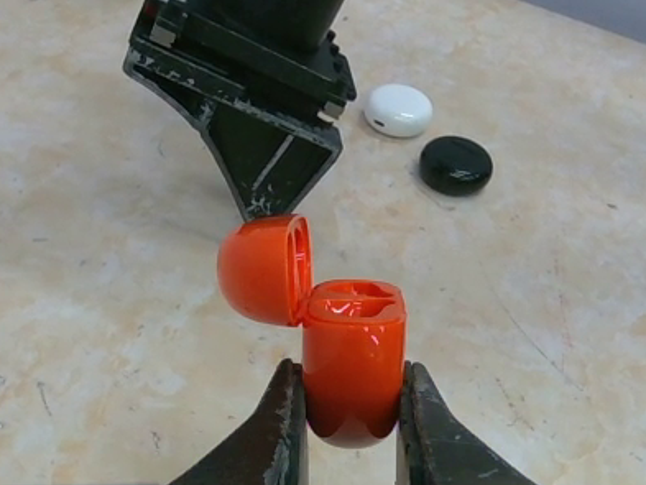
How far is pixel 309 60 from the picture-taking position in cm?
29.5

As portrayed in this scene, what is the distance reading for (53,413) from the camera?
0.937 ft

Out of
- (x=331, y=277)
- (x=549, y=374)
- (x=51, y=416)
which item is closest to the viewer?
(x=51, y=416)

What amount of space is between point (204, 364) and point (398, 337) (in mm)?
210

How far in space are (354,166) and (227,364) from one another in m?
0.179

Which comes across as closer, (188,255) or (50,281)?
(50,281)

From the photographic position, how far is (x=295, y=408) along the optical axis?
115mm

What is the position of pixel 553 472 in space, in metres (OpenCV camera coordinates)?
(0.107, 0.107, 0.287)

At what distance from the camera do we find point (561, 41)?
0.611m

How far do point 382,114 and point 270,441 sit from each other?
386mm

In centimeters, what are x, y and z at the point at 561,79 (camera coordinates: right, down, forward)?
(20.8, -14.1, 56.0)

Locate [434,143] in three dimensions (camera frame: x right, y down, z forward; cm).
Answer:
(7.5, -6.6, 43.6)

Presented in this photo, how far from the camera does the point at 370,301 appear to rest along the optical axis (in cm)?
12.5

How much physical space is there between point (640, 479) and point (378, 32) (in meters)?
0.430

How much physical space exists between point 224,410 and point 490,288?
0.169 metres

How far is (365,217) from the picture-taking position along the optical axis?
401 millimetres

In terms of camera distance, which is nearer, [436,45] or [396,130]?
[396,130]

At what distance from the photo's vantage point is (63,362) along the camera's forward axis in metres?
0.305

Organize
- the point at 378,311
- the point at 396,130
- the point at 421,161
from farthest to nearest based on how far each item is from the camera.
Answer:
the point at 396,130
the point at 421,161
the point at 378,311

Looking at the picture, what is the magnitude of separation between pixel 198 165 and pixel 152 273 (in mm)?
97

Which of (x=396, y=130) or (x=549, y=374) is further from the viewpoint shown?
(x=396, y=130)

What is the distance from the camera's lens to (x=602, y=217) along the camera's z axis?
428 mm

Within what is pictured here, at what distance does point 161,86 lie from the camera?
0.281 m
